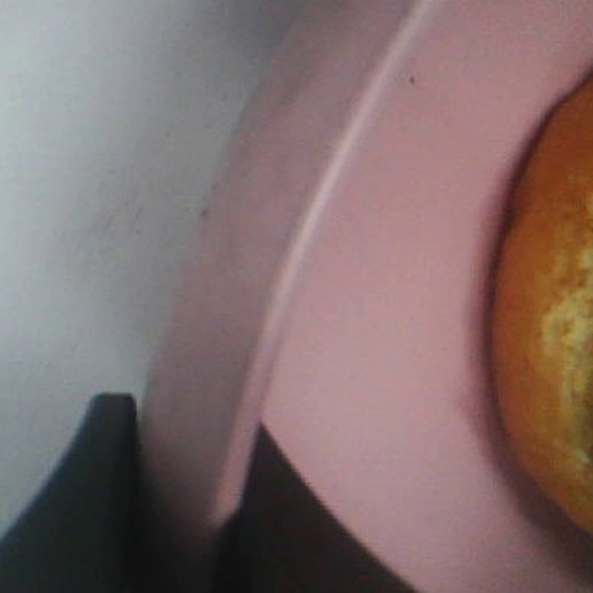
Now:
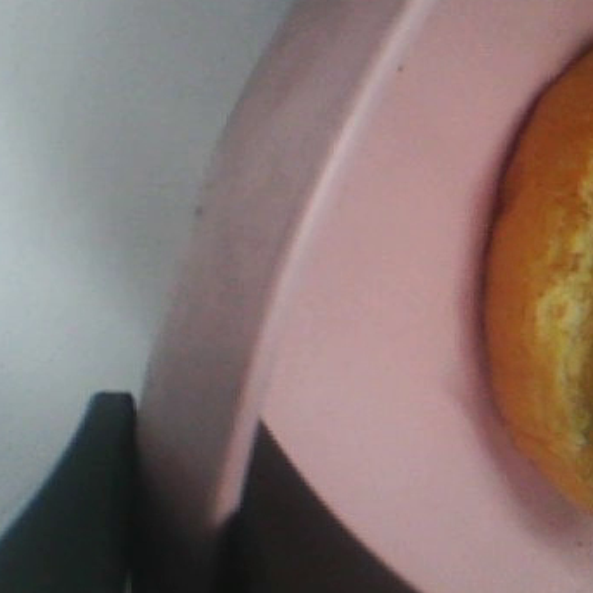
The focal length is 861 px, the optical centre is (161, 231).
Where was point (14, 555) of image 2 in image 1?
on the gripper
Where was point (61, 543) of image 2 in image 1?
on the gripper
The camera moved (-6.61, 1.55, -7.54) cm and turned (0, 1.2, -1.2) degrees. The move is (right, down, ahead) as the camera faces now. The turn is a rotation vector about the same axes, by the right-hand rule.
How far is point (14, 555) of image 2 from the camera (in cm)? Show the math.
Same point in image 1: it moves with the camera, so can't triangulate
Depth ≈ 7.7 cm
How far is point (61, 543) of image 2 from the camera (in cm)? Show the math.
Same point in image 1: it moves with the camera, so can't triangulate
Depth ≈ 7.9 cm
